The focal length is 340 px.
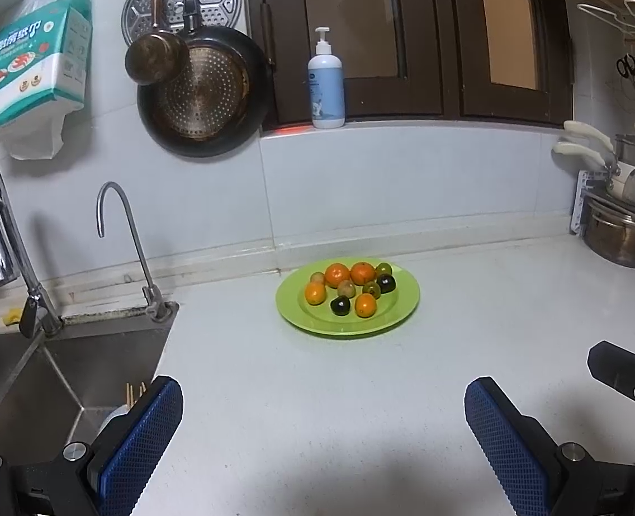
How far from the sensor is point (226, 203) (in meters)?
0.592

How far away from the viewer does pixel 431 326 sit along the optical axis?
17.70 inches

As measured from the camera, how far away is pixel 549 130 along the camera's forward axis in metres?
0.624

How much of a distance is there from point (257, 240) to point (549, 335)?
0.513 metres

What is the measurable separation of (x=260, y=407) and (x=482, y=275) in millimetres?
432

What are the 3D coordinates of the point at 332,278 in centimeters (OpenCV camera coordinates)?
(2.4, 3.2, 54.1)

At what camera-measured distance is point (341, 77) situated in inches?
21.11

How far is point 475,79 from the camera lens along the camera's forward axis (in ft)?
1.962

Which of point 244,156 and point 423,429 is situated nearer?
point 423,429

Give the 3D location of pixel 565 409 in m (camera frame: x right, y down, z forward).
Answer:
(0.275, 0.162, 0.278)

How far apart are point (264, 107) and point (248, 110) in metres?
0.032

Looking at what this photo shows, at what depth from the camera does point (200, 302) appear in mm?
564

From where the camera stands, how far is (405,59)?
0.579 m

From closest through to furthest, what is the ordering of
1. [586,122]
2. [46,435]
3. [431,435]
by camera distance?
[431,435]
[46,435]
[586,122]

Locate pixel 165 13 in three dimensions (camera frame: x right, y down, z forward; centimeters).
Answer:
(-24.7, -40.3, 41.6)

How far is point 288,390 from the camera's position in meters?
0.370

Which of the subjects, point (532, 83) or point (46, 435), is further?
point (532, 83)

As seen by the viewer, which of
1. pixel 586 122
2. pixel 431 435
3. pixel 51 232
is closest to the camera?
pixel 431 435

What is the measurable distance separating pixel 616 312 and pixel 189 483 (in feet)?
2.143

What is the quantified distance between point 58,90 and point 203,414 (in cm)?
50.4

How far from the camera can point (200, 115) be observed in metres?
0.483

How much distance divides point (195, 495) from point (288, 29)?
698mm
